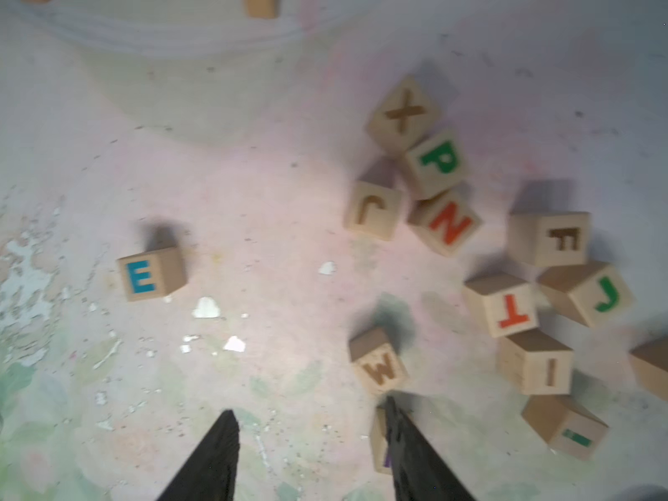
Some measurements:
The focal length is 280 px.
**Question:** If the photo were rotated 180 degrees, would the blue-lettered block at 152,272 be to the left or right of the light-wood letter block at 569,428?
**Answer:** right

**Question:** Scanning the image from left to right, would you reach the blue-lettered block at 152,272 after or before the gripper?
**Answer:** before

